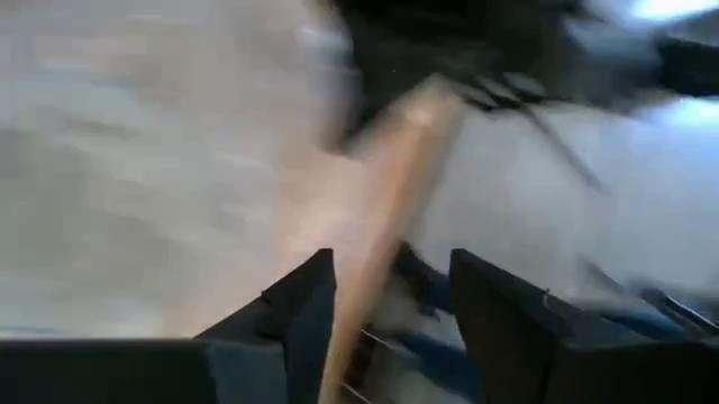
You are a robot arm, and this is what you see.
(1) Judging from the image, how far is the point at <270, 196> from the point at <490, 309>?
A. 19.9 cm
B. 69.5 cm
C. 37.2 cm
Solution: A
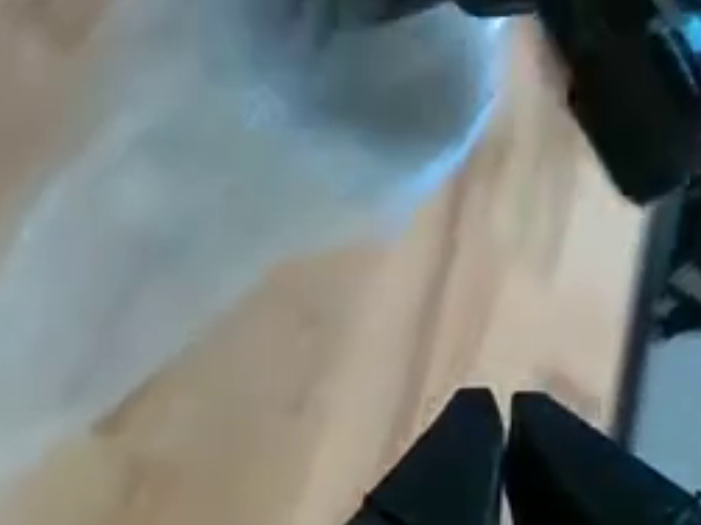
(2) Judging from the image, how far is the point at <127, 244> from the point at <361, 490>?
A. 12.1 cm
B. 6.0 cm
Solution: A
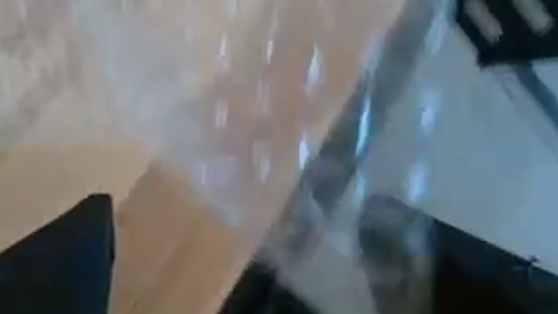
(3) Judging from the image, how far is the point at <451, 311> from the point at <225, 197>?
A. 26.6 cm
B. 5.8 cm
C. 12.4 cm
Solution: C
